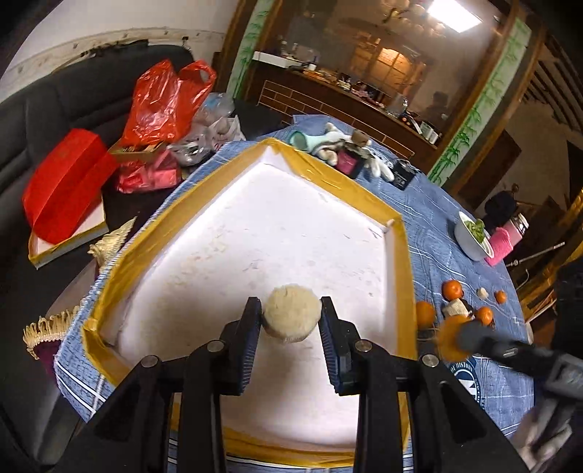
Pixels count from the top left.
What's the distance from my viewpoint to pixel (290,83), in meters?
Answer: 1.038 meters
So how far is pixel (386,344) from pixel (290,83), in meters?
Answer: 1.328 meters
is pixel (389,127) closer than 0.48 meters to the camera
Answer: no
